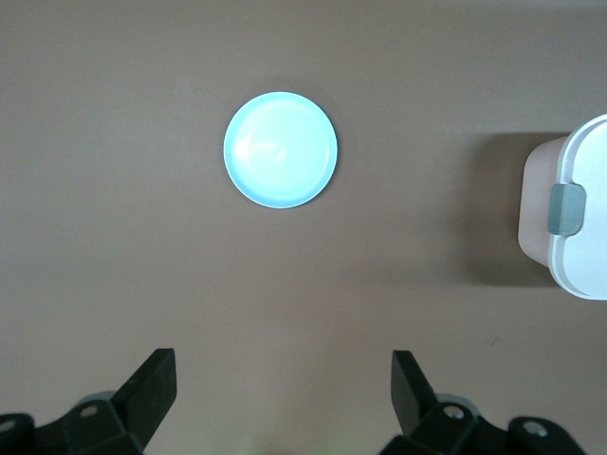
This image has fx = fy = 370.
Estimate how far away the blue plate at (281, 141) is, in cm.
59.0
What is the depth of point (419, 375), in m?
0.126
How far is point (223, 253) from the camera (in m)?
0.645
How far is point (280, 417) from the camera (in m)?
0.691
